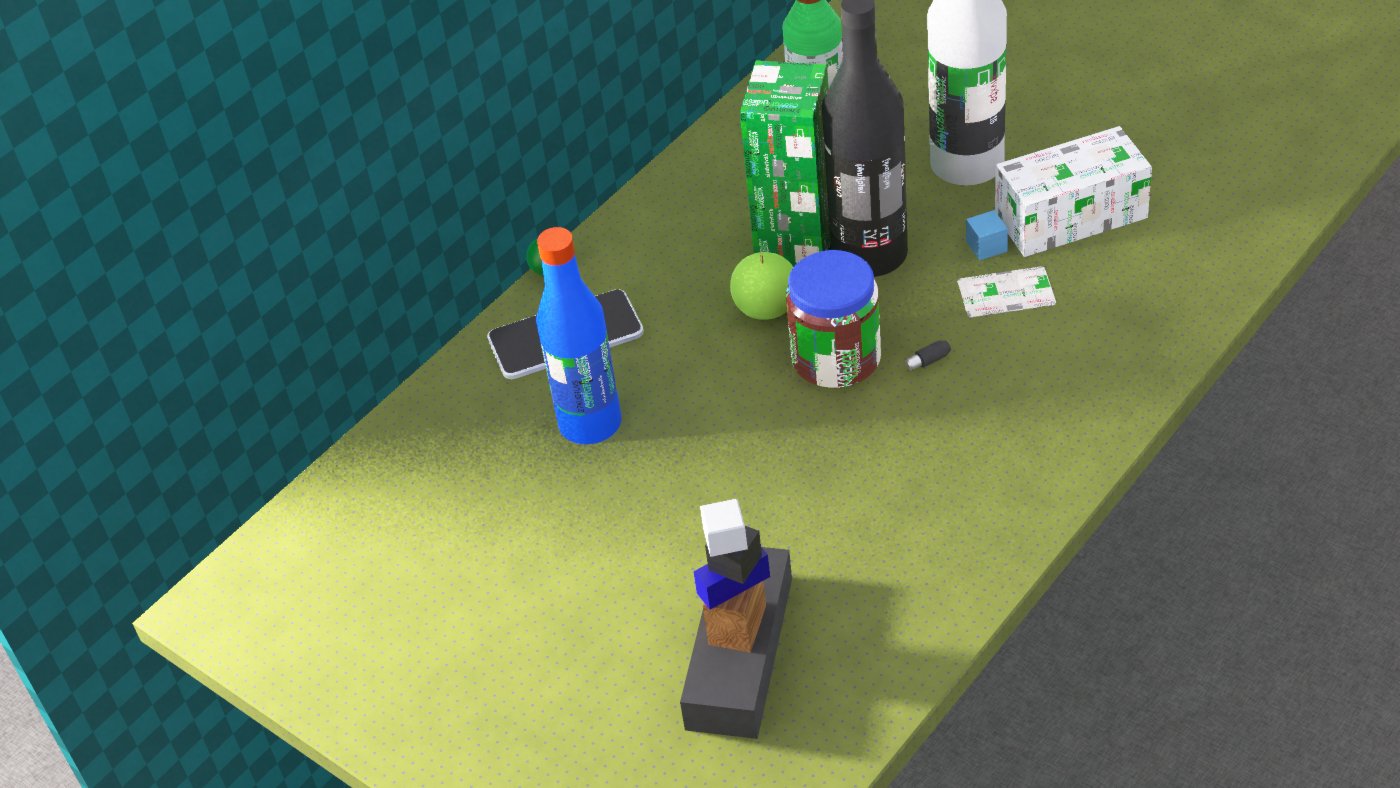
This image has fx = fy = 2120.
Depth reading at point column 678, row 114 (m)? 2.77
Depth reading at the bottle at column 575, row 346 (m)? 1.87
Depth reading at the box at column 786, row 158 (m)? 1.99
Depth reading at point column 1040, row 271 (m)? 2.06
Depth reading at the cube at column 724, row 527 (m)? 1.64
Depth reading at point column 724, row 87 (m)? 2.84
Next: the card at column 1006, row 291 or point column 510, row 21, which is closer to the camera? card at column 1006, row 291
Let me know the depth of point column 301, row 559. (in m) 1.90
